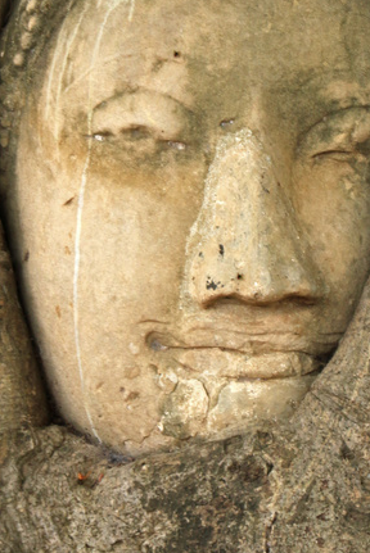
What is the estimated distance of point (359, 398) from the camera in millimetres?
2076

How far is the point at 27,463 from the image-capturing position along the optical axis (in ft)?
7.34

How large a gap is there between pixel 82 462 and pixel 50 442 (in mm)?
88

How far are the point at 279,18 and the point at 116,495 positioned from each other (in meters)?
0.98

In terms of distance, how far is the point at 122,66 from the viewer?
87.6 inches

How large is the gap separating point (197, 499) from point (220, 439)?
14cm

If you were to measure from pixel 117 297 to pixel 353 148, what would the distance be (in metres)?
0.56

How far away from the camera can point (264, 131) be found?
2.18 m

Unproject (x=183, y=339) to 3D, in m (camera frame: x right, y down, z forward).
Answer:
(0.00, 0.12, 2.24)

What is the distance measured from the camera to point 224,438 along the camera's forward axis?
2162 millimetres

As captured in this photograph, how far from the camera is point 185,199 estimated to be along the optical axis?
222cm

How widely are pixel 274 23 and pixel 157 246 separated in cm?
50

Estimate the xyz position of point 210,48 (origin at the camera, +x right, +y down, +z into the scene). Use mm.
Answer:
(49, -447, 2188)

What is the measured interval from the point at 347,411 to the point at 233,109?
0.62m

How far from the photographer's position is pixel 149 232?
2.23m

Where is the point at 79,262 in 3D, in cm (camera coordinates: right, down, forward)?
(-21, -3, 230)

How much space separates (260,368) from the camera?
2.21 meters

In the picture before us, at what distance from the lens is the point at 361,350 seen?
2.11 metres
